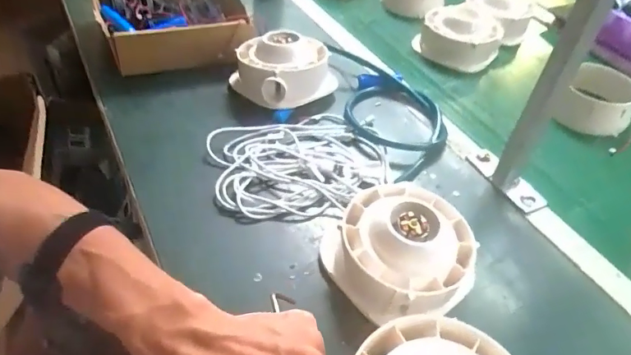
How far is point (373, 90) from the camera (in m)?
0.665
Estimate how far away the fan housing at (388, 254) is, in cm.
45.3
